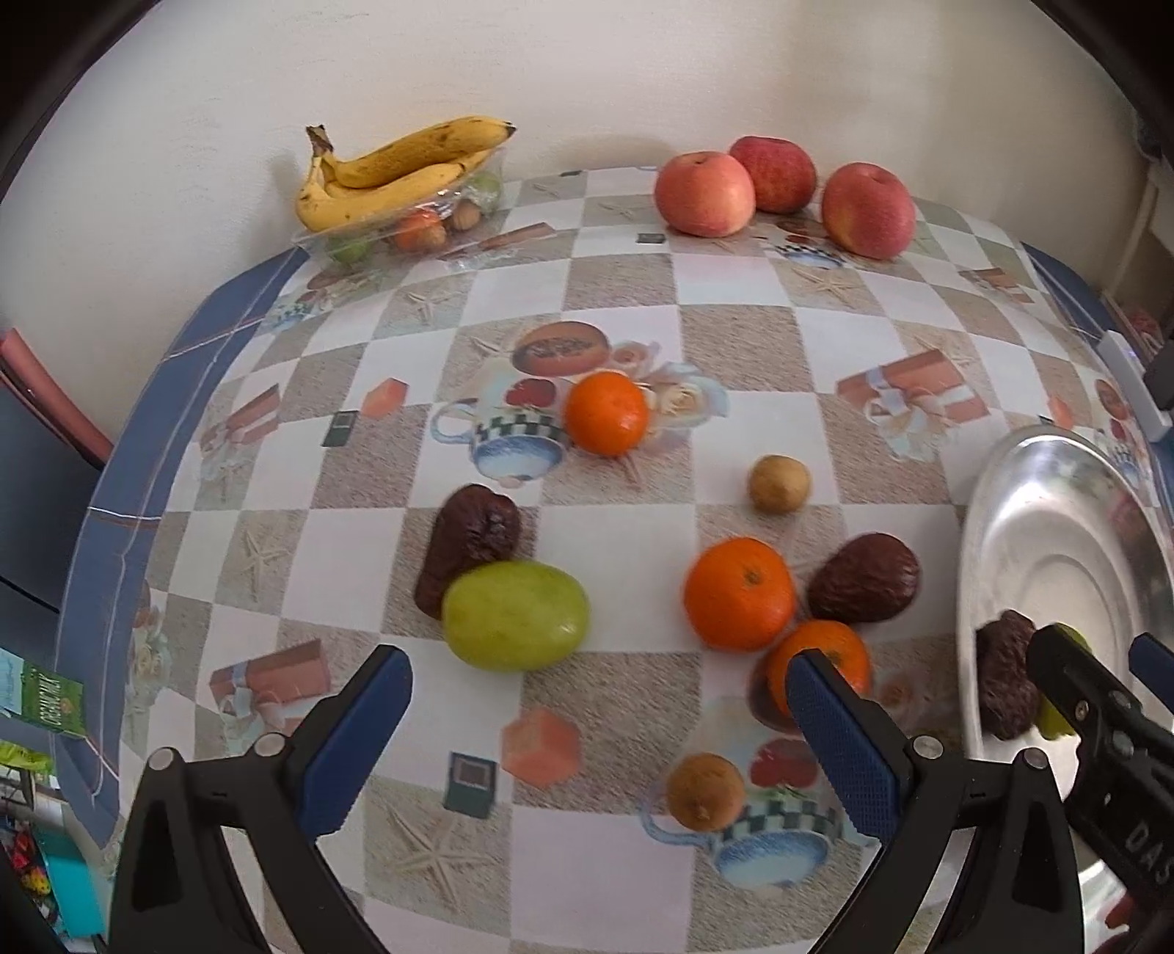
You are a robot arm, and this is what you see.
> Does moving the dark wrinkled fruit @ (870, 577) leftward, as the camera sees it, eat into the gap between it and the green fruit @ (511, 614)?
Yes.
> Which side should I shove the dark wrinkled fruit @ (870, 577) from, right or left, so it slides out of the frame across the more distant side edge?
Right.
